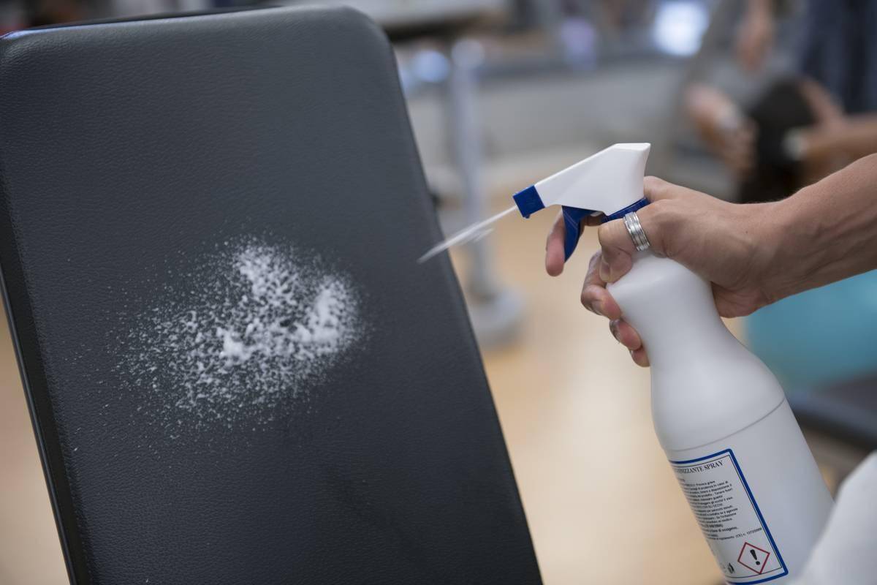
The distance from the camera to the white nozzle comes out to 84.8 cm.
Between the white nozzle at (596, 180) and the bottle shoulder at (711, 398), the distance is 16.8 cm.
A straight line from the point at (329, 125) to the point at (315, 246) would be 9.3 cm long.
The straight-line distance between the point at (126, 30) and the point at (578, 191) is 33.6 cm.
